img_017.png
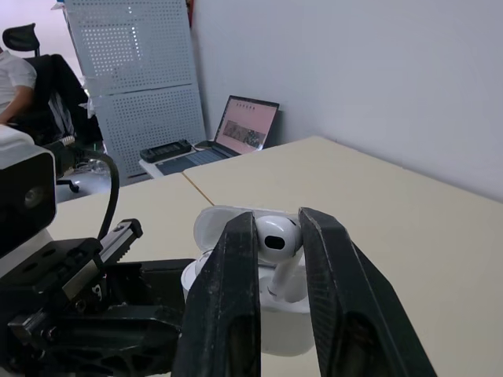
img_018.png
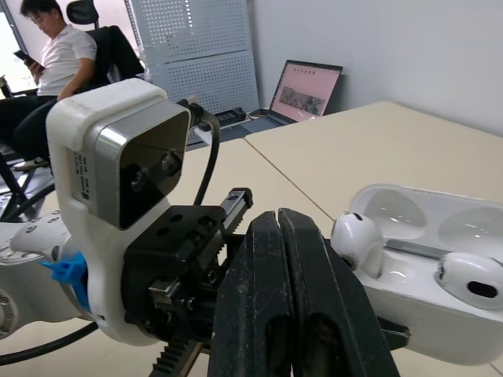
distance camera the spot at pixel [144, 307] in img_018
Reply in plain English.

The spot at pixel [144, 307] in img_018 lies at roughly 12.3 cm from the camera.

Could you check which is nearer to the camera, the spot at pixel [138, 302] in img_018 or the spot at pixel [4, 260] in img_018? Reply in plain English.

Comparing how far the spot at pixel [138, 302] in img_018 and the spot at pixel [4, 260] in img_018 are from the camera, the nearer is the spot at pixel [138, 302] in img_018.

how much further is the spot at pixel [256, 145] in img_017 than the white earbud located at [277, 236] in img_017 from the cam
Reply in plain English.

Behind the white earbud located at [277, 236] in img_017, at a greater camera distance, sits the spot at pixel [256, 145] in img_017, by 82.8 cm.

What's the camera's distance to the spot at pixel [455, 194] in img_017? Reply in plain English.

The distance from the camera to the spot at pixel [455, 194] in img_017 is 52.4 cm.

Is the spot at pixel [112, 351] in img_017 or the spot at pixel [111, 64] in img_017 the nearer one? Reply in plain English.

Between the spot at pixel [112, 351] in img_017 and the spot at pixel [111, 64] in img_017, the lens is nearest to the spot at pixel [112, 351] in img_017.

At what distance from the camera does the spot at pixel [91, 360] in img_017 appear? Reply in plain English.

The spot at pixel [91, 360] in img_017 appears at a camera distance of 10.6 cm.

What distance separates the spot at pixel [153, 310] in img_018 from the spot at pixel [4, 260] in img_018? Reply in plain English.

Measured point to point, the spot at pixel [153, 310] in img_018 and the spot at pixel [4, 260] in img_018 are 10.5 cm apart.

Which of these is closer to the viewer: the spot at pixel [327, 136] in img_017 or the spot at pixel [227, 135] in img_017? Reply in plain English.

The spot at pixel [327, 136] in img_017 and the spot at pixel [227, 135] in img_017 differ in depth, and the closer of them is the spot at pixel [327, 136] in img_017.

